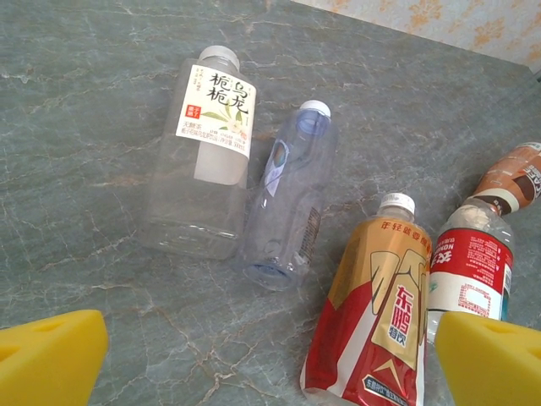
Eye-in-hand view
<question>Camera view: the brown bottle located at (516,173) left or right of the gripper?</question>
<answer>To center on the brown bottle located at (516,173), the arm must translate right.</answer>
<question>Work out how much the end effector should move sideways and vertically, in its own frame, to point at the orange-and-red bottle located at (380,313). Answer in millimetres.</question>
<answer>The in-plane displacement from the gripper axis to the orange-and-red bottle located at (380,313) amounts to 71 millimetres right and 83 millimetres down.</answer>
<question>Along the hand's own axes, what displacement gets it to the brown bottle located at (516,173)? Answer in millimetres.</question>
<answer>In the end effector's own frame, reaching the brown bottle located at (516,173) takes a move of 271 millimetres right, 57 millimetres down and 277 millimetres forward.</answer>
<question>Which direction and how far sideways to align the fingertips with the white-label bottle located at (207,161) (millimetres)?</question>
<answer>The off-center distance of the white-label bottle located at (207,161) from the gripper centerline is 46 millimetres left.</answer>
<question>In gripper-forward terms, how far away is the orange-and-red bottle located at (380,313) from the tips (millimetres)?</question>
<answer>The forward distance from the fingertips along the gripper's pointing direction to the orange-and-red bottle located at (380,313) is 92 millimetres.</answer>
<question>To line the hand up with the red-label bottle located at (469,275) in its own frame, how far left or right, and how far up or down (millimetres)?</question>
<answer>In gripper coordinates, pointing the fingers straight at the red-label bottle located at (469,275) calls for a shift of 161 millimetres right and 97 millimetres down.</answer>
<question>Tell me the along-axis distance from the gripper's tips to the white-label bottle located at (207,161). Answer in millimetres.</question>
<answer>Moving straight along its axis, the tool tip reaches the level of the white-label bottle located at (207,161) after 157 millimetres.</answer>
